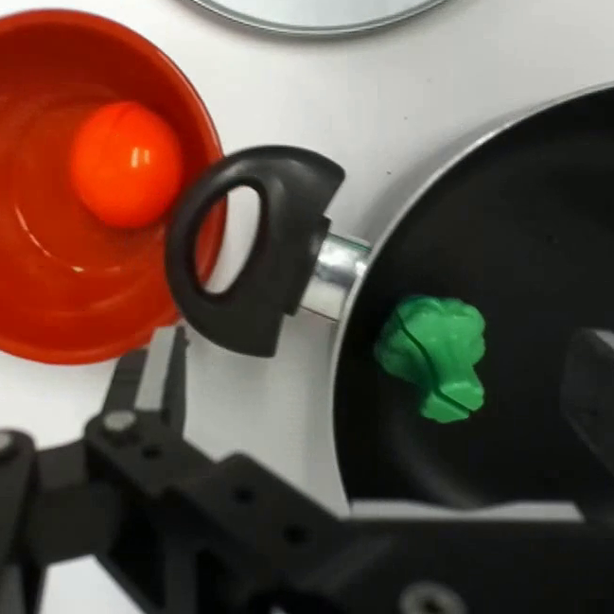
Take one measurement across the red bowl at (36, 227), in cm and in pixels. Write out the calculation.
Real span ≈ 16.1 cm
Edge pixels: (2, 351), (95, 15)
Span in the image = √((95 − 2)² + (351 − 15)²) = 349 px
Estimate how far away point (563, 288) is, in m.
0.34
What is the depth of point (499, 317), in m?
0.35
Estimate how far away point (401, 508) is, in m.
0.33
